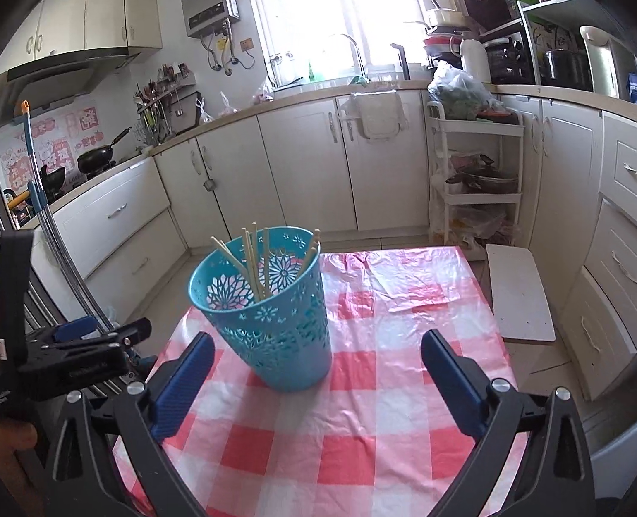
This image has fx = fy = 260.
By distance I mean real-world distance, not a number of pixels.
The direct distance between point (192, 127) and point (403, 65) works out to 4.6 feet.
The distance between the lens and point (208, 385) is 0.9 feet.
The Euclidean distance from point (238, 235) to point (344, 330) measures 4.0 feet.
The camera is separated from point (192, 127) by 4.7 feet.
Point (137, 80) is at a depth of 4.0 feet.
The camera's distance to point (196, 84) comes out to 4.5 feet.
